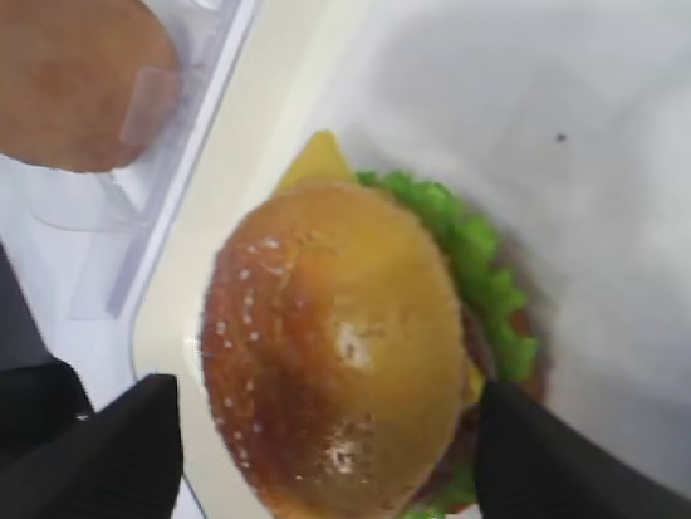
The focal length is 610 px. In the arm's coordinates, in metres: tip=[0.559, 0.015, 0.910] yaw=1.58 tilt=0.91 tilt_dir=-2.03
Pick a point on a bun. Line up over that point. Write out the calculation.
Bun: pixel (50, 72)
Spot straight below the gripper: (335, 408)
Error right in the image: about -0.198 m
Error up in the image: about 0.115 m
Image right, in the arm's axes = (cos(yaw), sin(yaw)) = (cos(1.58), sin(1.58)) = (-0.009, 1.000)
Image up, in the arm's axes = (-sin(yaw), cos(yaw)) = (-1.000, -0.009)
Move = error right * image right + error up * image up = -0.198 * (-0.009, 1.000) + 0.115 * (-1.000, -0.009) = (-0.113, -0.199) m
Target = tip + move = (0.559, 0.015) + (-0.113, -0.199) = (0.446, -0.184) m
Length of the move = sqrt((-0.113)^2 + (-0.199)^2) = 0.229 m
Lined up before moving (within 0.02 m)? 0.229 >= 0.02, so no
